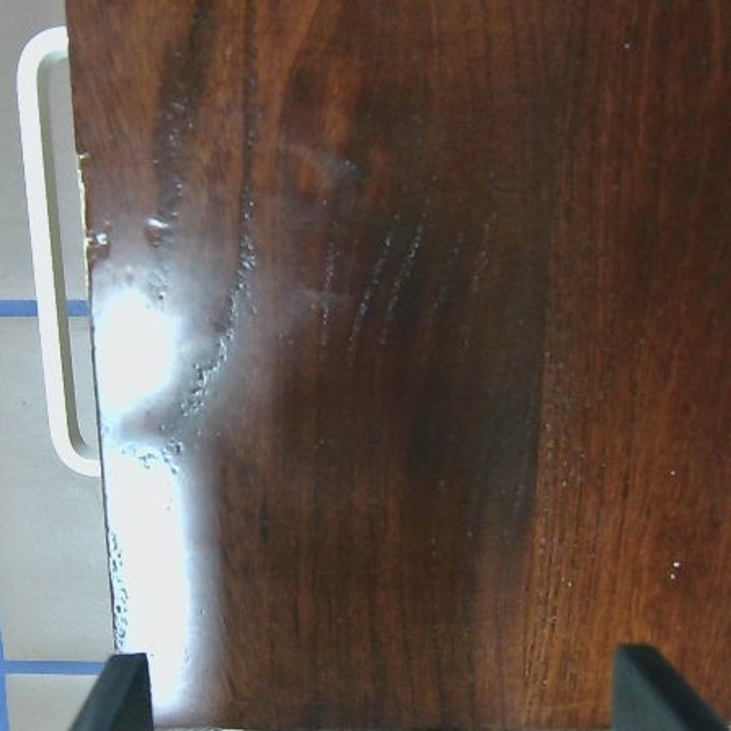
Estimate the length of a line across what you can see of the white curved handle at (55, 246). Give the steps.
Actual span ≈ 16.2 cm
Endpoints: (39, 33), (73, 469)
Apparent span = √((73 - 39)² + (469 - 33)²) = 437 px
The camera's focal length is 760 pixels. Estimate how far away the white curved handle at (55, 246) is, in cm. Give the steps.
Depth = focal length · actual span / apparent span = 760 · 16.2 / 437 = 28.2 cm
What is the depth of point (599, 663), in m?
0.27
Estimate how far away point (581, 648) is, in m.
0.27
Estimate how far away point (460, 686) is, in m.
0.27
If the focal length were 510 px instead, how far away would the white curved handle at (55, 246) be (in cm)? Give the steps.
Depth = focal length · actual span / apparent span = 510 · 16.2 / 437 = 18.9 cm
